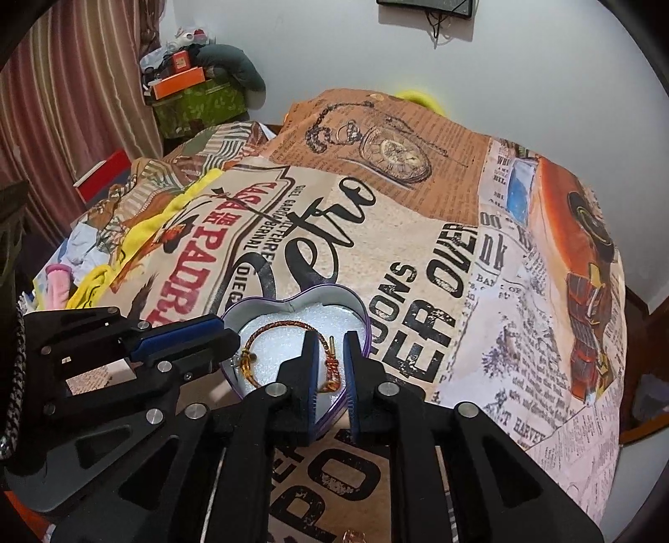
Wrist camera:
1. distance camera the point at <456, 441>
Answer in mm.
56 mm from the camera.
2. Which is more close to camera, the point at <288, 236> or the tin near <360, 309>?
That's the tin near <360, 309>.
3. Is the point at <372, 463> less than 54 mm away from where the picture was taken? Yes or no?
No.
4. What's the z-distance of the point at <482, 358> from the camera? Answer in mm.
I'd estimate 162 mm.
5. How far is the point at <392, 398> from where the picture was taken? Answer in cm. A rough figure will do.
Roughly 7 cm.
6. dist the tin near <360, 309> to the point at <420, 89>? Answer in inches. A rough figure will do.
Straight line: 48 in.
